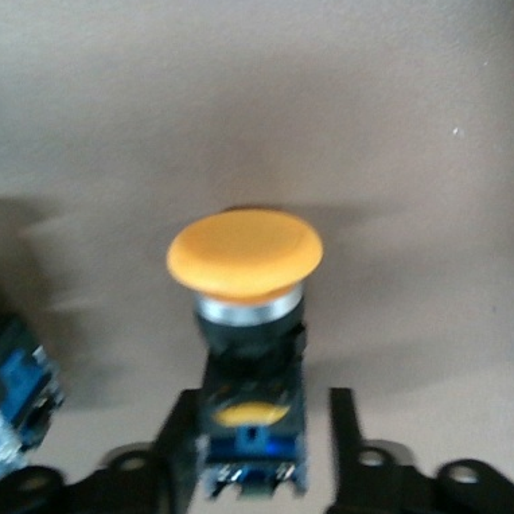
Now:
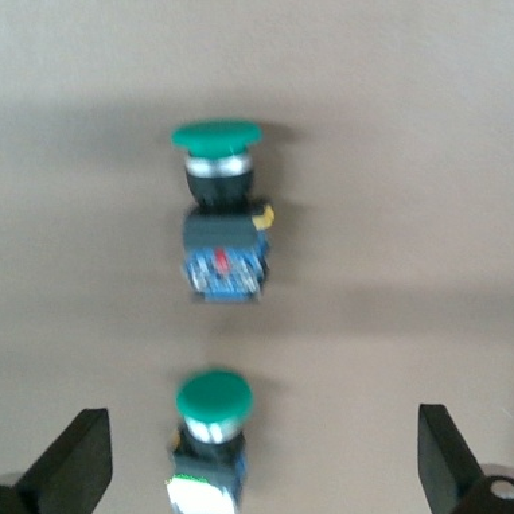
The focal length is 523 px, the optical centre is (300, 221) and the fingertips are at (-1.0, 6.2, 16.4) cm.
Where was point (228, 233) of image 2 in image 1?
out of view
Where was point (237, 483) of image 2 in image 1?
[14, 403]
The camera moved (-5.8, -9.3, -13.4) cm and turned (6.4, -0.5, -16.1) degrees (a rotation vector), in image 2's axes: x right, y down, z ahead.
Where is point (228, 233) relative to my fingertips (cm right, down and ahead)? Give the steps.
Match in image 1: out of view, so can't triangulate
Depth ≈ 22.6 cm
Right of the camera = (x - centre x) · depth / focal length = (228 - 300) · 22.6 / 523 = -3.1 cm
Down from the camera = (y - centre y) · depth / focal length = (233 - 221) · 22.6 / 523 = 0.5 cm
Offset = (right, down, depth) - fingertips = (-3.1, 0.5, 22.6) - (-1.0, 6.2, 16.4) = (-2.1, -5.7, 6.2) cm
Is that point where the fingertips would close? no
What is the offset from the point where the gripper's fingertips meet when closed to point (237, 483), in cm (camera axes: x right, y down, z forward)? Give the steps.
Match in image 1: (14, 403)
Lens distortion: small
With the camera's turn undone = (14, 403) rotated by (-6.4, 0.5, 16.1) degrees = (-39, 379)
Shift in x = -39 - 237 = -276 px
Pixels from centre = -39 - 300 = -339 px
Depth = (focal length · move right - pixels from centre · move ahead) / shift = (523 · (-5.8) - (-339) · (-13.4)) / (-276) = (-3033.4 - 4542.6) / (-276) = -7576 / (-276) = 27.4 cm
Right of the camera ≈ -3.3 cm
Down from the camera ≈ 13.9 cm
Offset = (right, down, depth) - fingertips = (-3.3, 13.9, 27.4) - (-1.0, 6.2, 16.4) = (-2.3, 7.7, 11.0) cm
Is that point where the fingertips would close? no
